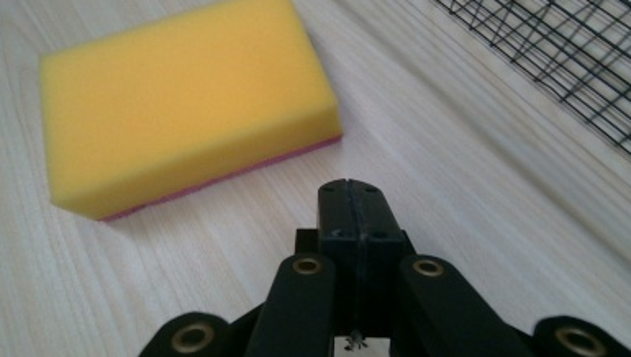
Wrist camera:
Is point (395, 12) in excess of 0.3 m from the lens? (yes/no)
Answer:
no
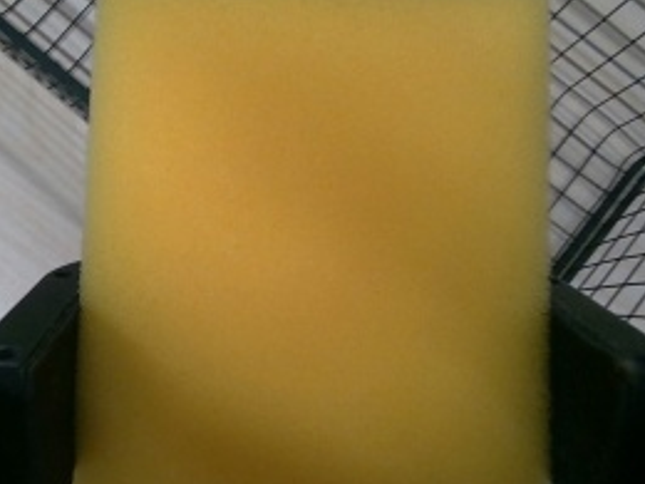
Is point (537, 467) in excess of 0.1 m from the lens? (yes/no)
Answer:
no
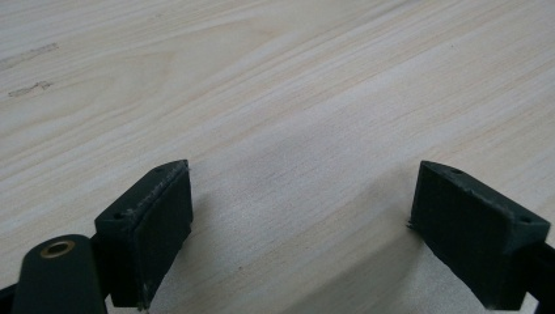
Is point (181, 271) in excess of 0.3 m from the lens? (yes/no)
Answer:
no
